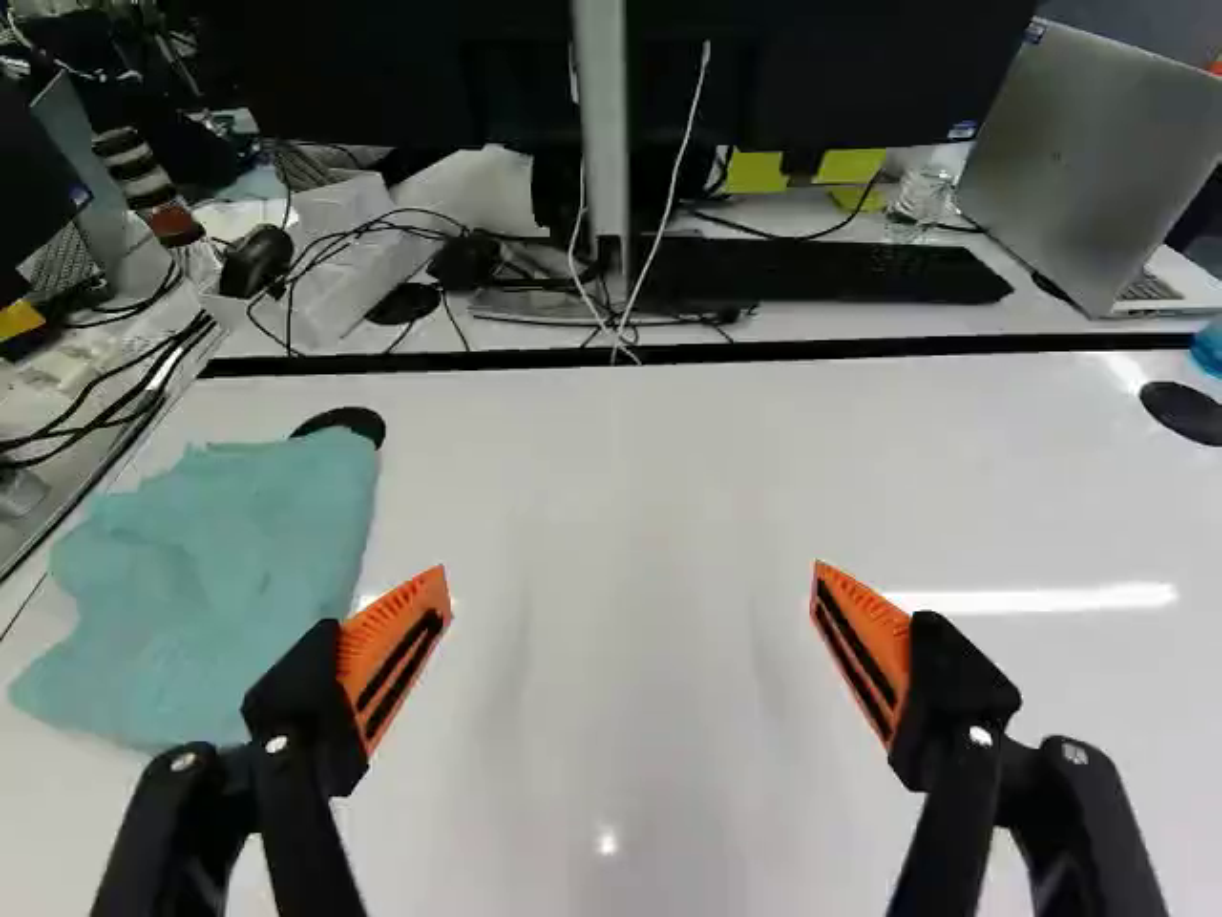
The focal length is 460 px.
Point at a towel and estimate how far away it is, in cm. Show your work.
Position in the image: (226, 575)
Edges: (148, 752), (243, 443)
Apparent size = sqrt((243 - 148)^2 + (752 - 443)^2) = 323 px
True size ≈ 23.6 cm
Depth = focal length * true size / apparent size = 460 * 23.6 / 323 = 33.6 cm
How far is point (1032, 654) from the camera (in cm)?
29.7
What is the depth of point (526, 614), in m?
0.312
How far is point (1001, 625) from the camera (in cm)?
30.8
